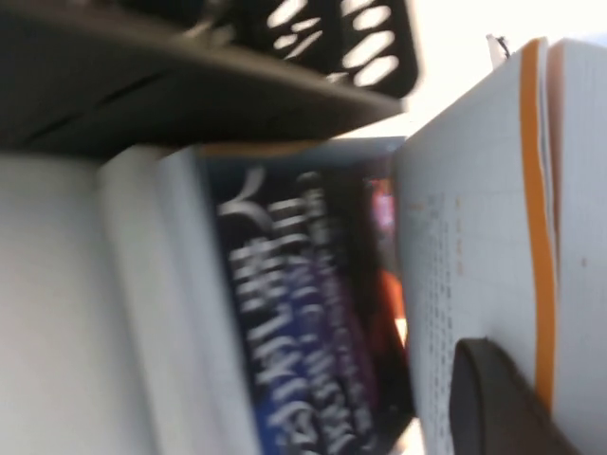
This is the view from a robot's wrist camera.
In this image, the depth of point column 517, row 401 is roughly nine centimetres.
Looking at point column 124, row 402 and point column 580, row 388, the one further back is point column 124, row 402.
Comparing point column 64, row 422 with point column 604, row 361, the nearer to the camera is point column 604, row 361.
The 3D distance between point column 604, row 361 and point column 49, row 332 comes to nineteen centimetres.
